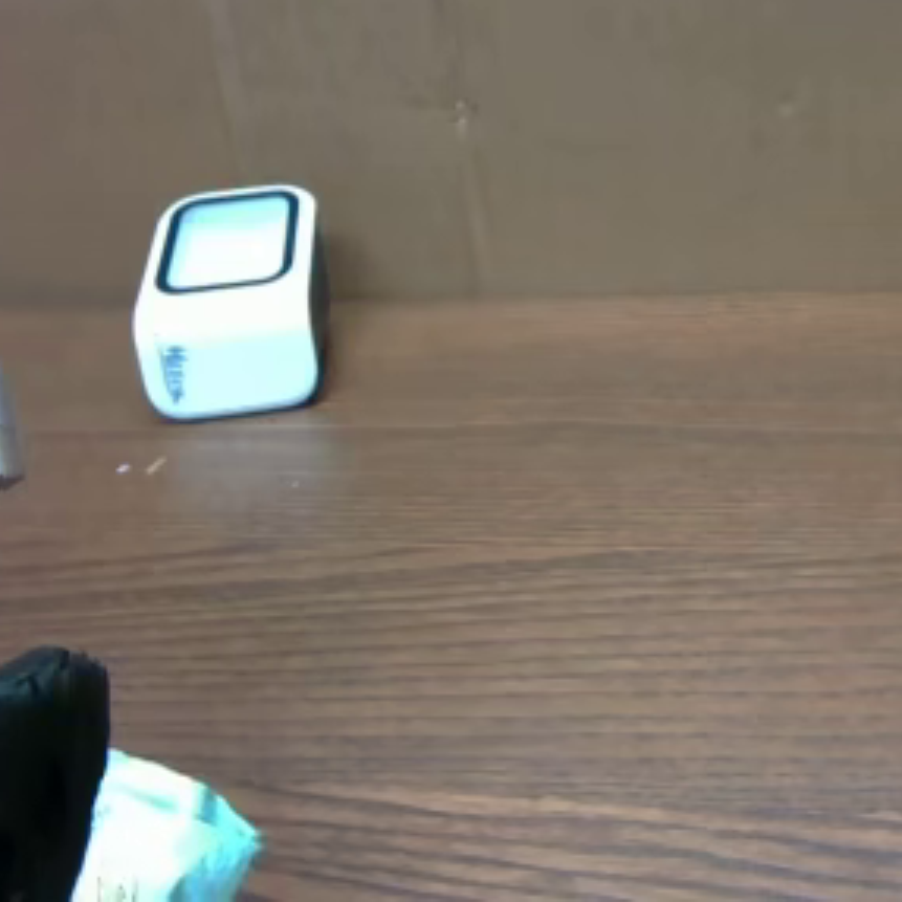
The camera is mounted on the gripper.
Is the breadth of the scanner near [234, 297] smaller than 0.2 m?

yes

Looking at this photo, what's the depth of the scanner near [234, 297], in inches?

Roughly 20.4 in.

